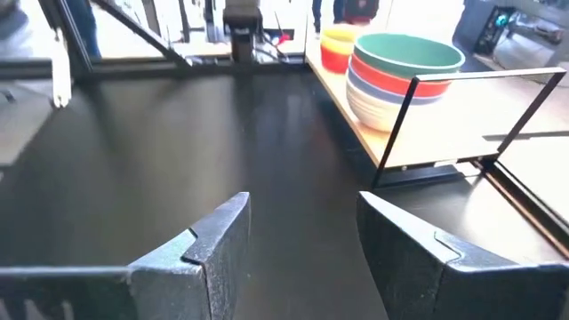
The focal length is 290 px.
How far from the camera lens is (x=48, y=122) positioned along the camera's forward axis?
0.530m

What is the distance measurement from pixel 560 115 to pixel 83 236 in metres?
2.929

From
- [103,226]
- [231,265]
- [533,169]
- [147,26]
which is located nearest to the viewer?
[231,265]

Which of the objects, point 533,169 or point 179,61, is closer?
point 533,169

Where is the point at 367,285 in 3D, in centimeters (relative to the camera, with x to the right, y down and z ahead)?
(9.6, 14.0, 32.4)

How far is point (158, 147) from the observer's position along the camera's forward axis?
49.1 cm

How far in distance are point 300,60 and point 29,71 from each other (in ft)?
1.983

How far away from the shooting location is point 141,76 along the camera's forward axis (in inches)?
26.33

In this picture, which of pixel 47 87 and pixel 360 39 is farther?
pixel 47 87

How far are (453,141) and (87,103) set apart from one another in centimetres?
69.1

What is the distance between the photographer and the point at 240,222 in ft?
0.279

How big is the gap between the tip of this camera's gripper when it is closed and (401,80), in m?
0.324

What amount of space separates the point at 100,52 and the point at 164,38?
165 millimetres

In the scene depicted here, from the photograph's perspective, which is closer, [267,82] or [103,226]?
[103,226]

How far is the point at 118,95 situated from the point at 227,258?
2.156ft

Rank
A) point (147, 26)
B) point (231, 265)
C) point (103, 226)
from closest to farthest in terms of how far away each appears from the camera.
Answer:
point (231, 265) < point (103, 226) < point (147, 26)

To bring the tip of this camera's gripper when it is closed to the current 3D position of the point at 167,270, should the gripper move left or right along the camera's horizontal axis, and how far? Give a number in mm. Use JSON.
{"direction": "left", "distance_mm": 29}

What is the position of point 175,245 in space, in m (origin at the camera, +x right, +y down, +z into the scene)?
(-0.024, 0.019, 0.066)

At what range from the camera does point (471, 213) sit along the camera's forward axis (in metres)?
0.407

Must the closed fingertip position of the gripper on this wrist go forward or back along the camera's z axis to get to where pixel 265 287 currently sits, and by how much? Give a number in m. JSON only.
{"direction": "forward", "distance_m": 0.211}

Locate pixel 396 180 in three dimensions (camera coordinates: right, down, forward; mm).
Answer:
(179, 30, 453)

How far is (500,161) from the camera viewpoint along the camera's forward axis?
0.477m

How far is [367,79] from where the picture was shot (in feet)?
1.312

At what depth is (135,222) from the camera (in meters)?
0.376

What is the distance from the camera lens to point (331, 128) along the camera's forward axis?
0.555 meters

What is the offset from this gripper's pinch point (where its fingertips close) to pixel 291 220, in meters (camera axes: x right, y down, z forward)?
(0.001, 0.061, 0.281)

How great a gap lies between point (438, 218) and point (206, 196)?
0.327 meters
